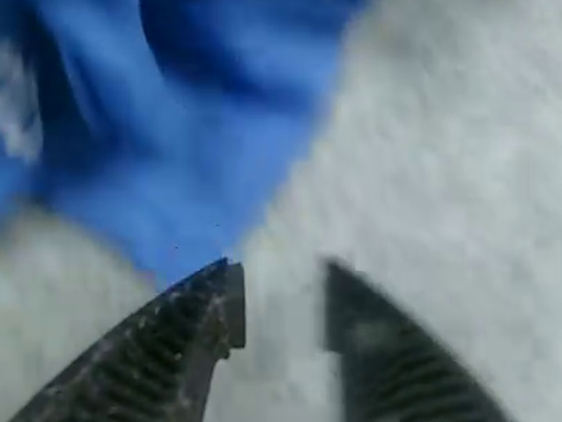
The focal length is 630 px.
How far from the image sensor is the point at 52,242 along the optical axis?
0.159 m

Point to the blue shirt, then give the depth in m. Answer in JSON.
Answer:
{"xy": [193, 38], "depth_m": 0.155}

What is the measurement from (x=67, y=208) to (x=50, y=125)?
0.021m

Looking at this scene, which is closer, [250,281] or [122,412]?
[122,412]

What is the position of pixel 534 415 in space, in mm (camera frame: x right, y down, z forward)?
(78, 63, 195)

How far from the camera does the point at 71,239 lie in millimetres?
160

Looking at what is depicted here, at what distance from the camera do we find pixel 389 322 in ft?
0.368

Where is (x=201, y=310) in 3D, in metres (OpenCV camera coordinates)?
(-0.015, 0.018, 0.116)

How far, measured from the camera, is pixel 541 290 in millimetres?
191

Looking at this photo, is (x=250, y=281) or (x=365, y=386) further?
(x=250, y=281)

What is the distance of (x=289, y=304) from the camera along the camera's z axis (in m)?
0.175

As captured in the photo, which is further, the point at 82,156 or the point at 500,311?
the point at 500,311

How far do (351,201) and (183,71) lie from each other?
0.057 meters

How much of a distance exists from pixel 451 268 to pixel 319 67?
0.070 metres

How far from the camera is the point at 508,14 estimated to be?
180 mm

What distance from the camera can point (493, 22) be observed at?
17.9 centimetres

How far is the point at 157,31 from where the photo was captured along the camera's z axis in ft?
0.505

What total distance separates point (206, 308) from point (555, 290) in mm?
124
